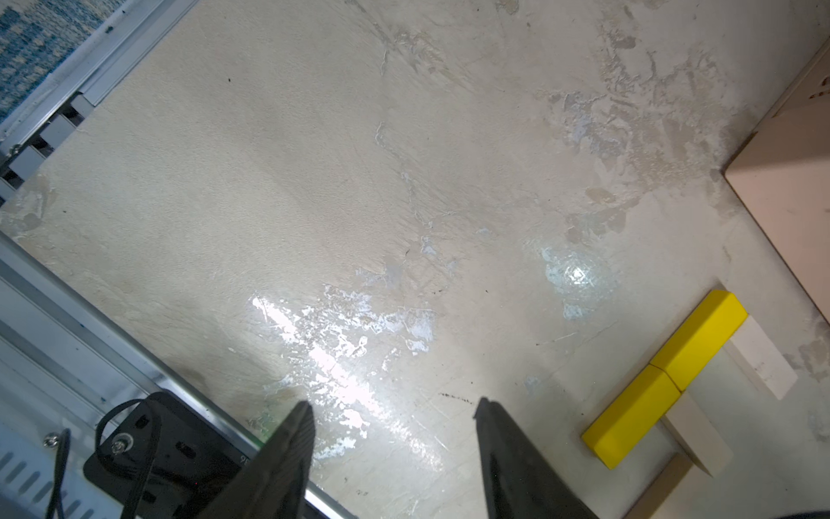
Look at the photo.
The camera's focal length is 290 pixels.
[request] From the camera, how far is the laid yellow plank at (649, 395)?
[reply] 25.4 cm
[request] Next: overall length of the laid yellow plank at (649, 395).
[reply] 9.0 cm
